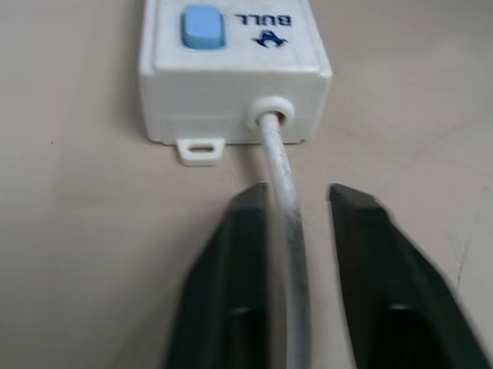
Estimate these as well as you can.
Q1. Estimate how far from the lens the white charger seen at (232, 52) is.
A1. 11 centimetres

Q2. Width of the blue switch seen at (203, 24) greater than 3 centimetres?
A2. nope

